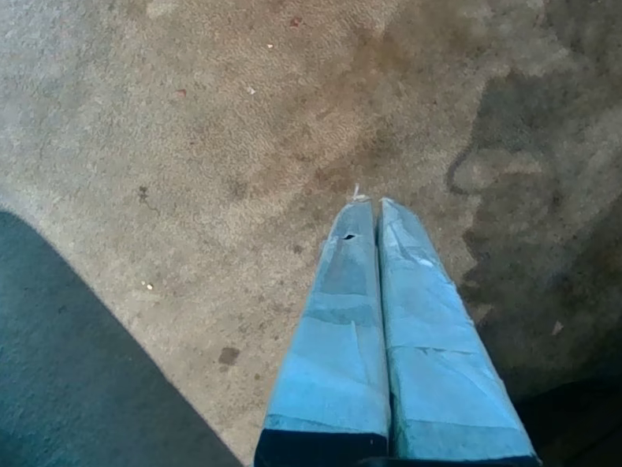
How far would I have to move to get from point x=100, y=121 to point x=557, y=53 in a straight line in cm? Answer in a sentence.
The distance is about 41.9 cm.
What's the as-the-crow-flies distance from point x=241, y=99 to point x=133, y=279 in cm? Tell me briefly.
About 20.7 cm.
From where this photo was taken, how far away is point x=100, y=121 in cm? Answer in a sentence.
That's 48.2 cm.
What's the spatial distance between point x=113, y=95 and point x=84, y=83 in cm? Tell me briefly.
approx 2.8 cm
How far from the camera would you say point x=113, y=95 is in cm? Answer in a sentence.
It's roughly 47.6 cm from the lens.
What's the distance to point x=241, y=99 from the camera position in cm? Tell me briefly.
47.0 cm.
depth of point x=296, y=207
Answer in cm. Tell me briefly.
Somewhere near 48.9 cm.
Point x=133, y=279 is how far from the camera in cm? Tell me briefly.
Somewhere near 51.4 cm.
